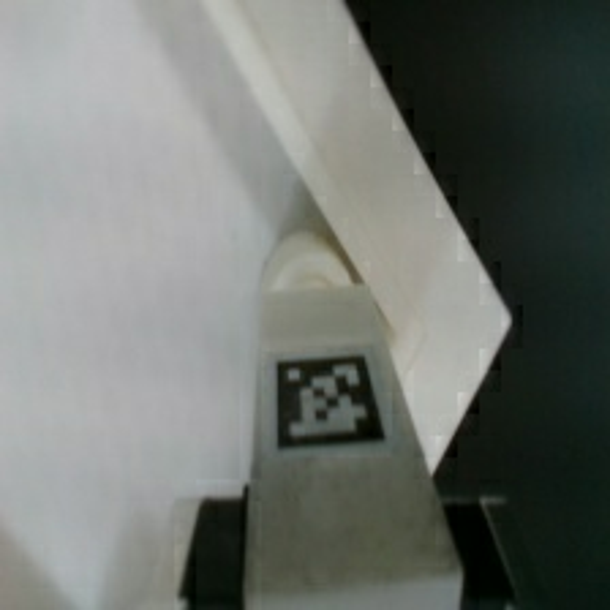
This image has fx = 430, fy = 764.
From this vantage point, how far off is point (164,521)? approximately 15.9 cm
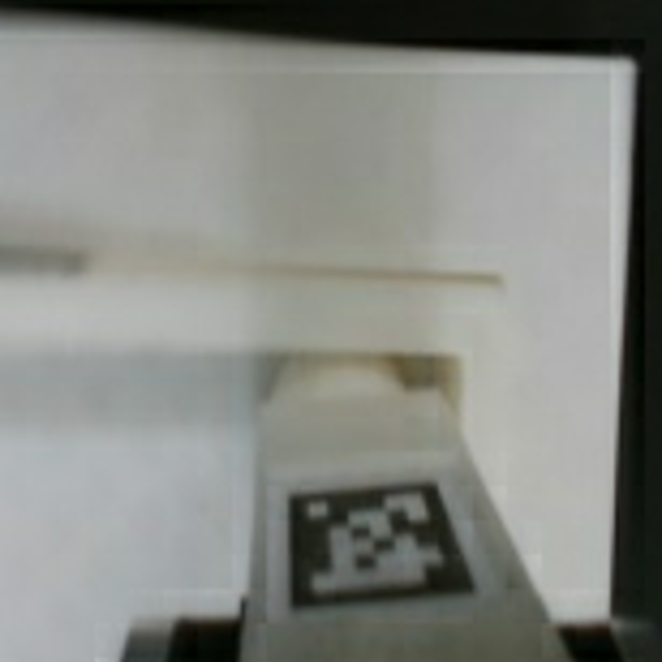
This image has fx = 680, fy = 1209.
From this vantage point, how far off is point (27,492)? approximately 14.1 cm
